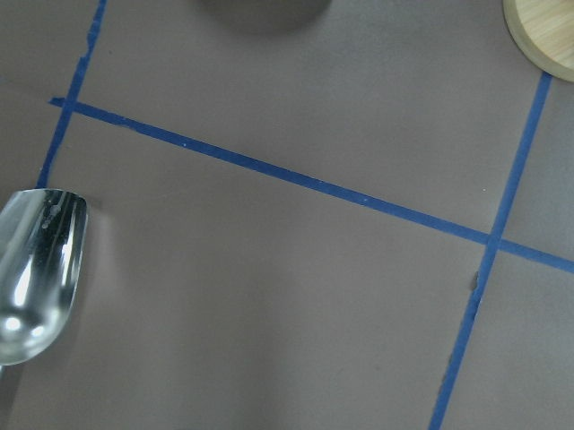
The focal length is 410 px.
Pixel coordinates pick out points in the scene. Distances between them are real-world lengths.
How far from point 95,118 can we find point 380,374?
0.346 meters

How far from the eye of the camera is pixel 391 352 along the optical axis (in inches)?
14.48

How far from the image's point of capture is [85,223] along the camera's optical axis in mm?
373

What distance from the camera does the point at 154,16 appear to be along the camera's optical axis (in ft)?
1.245

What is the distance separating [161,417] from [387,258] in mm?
247

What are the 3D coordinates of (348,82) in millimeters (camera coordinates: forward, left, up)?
(374, -54, 118)

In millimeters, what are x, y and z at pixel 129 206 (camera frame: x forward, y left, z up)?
(377, 144, 7)

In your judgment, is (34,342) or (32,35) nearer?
(34,342)

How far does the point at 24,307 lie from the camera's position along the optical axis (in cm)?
35.1

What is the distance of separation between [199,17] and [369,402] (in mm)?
379

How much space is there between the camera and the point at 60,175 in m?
0.379

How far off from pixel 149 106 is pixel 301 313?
0.767 ft

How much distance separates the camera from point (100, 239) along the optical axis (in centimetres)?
37.7

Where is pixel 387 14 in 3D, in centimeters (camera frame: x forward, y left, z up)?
(37.4, -9.0, 18.0)

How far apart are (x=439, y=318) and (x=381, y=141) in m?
0.165

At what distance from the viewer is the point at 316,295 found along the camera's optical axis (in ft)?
1.216

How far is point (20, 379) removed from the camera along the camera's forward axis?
14.76 inches

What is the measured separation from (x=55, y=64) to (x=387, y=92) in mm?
305

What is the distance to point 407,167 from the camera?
1.217ft
